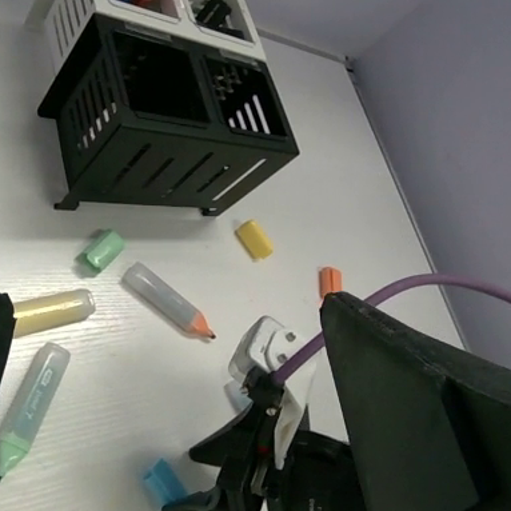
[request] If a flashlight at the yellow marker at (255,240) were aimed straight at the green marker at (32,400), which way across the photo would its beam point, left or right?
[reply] left
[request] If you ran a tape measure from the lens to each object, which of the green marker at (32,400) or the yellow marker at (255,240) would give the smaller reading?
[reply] the green marker
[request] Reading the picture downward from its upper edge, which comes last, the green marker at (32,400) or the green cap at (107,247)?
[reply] the green marker
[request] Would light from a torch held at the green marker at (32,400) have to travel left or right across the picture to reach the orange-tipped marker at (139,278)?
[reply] right
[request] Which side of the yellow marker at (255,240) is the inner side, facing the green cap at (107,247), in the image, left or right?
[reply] left
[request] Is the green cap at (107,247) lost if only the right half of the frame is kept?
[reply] yes
